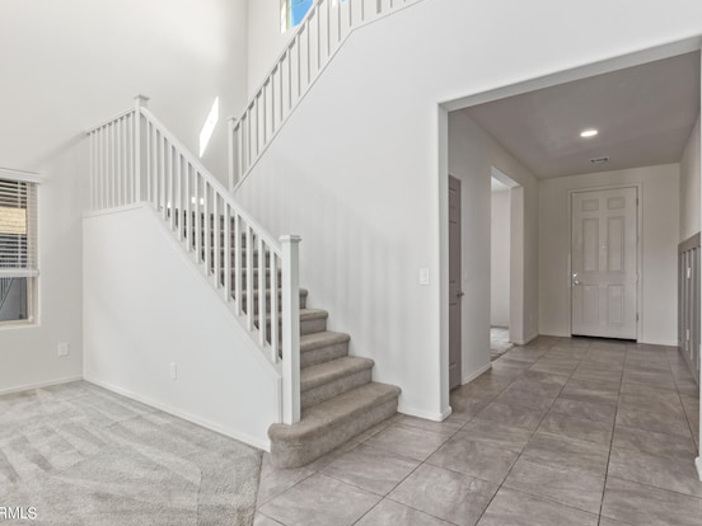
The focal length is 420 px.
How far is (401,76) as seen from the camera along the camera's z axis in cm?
321

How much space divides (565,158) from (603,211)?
4.72 feet

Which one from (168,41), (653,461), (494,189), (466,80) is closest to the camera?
(653,461)

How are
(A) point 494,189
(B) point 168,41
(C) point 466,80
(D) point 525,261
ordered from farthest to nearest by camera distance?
(A) point 494,189
(D) point 525,261
(B) point 168,41
(C) point 466,80

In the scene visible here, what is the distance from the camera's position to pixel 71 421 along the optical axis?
3.06m

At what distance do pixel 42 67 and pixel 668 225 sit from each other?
773 centimetres

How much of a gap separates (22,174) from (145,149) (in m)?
1.21

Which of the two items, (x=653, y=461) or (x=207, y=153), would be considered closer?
(x=653, y=461)

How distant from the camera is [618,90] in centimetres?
347

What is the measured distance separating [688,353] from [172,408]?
17.5 ft

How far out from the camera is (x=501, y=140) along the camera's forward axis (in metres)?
4.85

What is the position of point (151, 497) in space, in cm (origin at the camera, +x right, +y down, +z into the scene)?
(-98, 116, 206)

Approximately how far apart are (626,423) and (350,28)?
3734 millimetres

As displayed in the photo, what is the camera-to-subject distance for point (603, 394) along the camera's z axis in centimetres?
365

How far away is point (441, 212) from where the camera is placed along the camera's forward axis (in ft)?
9.98

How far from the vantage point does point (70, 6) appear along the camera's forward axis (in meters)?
4.16

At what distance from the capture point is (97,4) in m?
4.37

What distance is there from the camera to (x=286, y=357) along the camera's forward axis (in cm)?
251

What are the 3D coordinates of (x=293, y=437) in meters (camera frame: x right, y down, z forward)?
(-0.32, 0.98, 2.34)

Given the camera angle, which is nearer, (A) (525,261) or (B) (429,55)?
(B) (429,55)

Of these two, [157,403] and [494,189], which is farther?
[494,189]

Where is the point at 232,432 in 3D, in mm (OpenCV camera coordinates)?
(-795, 1137, 2798)

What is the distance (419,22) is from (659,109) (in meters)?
2.51
